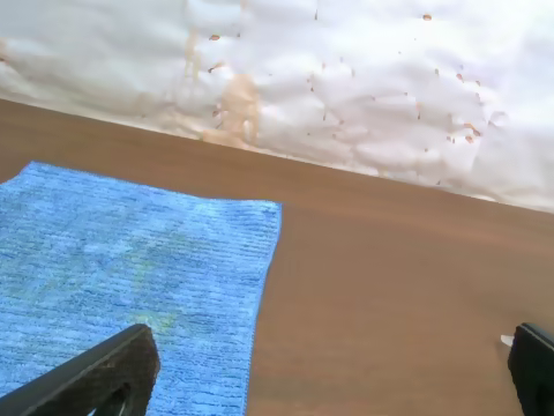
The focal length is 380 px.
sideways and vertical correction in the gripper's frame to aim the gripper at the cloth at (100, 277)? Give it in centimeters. Shift 20.0 centimeters to the left and 11.7 centimeters down.
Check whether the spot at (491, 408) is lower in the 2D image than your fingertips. Yes.
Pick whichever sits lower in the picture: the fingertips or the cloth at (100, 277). In the picture, the fingertips appear lower than the cloth at (100, 277).
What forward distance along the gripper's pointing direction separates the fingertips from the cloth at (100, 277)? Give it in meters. 0.171 meters.
